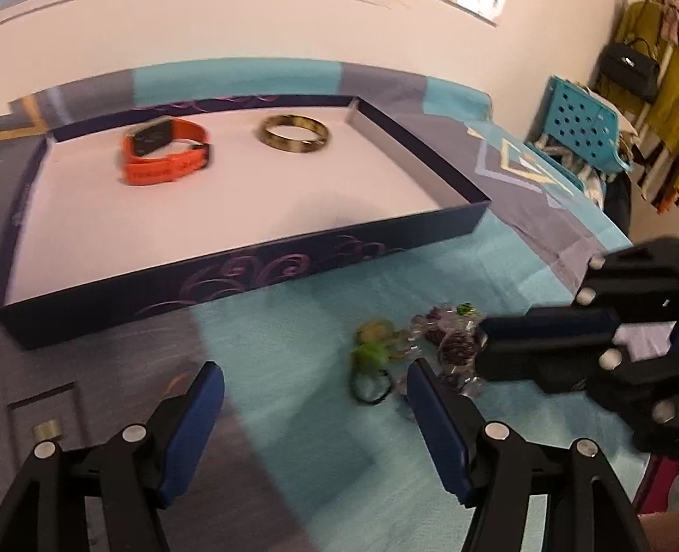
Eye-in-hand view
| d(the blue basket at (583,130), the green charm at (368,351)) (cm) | 89.5 |
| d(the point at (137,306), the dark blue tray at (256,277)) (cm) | 5.6 |
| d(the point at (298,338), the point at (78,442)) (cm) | 10.7 |
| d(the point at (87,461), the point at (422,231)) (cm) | 19.5 |
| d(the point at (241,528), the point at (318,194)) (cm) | 19.7 |
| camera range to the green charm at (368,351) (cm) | 13.8 |
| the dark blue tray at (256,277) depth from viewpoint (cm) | 15.1 |
